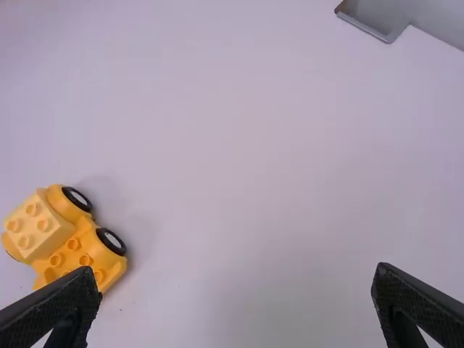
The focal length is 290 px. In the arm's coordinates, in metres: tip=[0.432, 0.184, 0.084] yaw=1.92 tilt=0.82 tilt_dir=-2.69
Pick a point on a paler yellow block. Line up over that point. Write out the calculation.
Paler yellow block: pixel (36, 227)
Going straight down, the gripper lands at: (252, 282)
Offset right in the image ≈ -0.146 m
Offset up in the image ≈ 0.036 m
Image right, in the arm's axes = (cos(yaw), sin(yaw)) = (cos(1.92), sin(1.92)) = (-0.342, 0.940)
Image up, in the arm's axes = (-sin(yaw), cos(yaw)) = (-0.940, -0.342)
Move = offset right × image right + offset up × image up = -0.146 × (-0.342, 0.940) + 0.036 × (-0.940, -0.342) = (0.016, -0.150) m
Target = tip + move = (0.432, 0.184) + (0.016, -0.150) = (0.448, 0.034) m
Length of the move = √(0.016² + (-0.150)²) = 0.151 m
Lined up before moving (within 0.02 m)? 0.151 ≥ 0.02, so no
